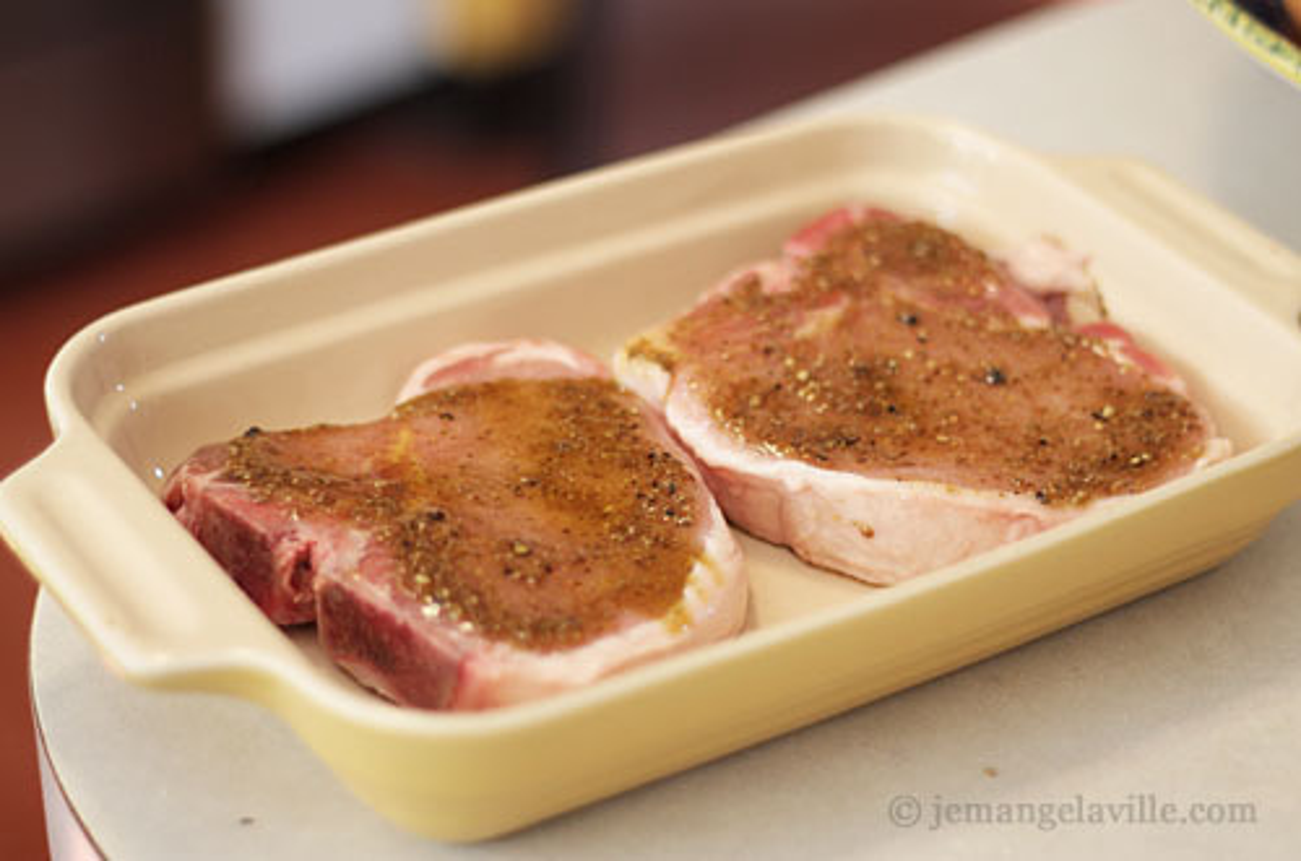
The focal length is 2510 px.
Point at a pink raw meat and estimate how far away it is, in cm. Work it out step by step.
Pixel: (912, 396)
Edges: (620, 375), (1208, 417)
Size in pixels = √((1208 − 620)² + (417 − 375)²) = 589 px
Physical size ≈ 12.5 cm
Depth = focal length × physical size / size in pixels = 2510 × 12.5 / 589 = 53.3 cm
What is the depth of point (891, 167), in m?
0.610
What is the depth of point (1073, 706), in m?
0.490
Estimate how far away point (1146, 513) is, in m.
0.471
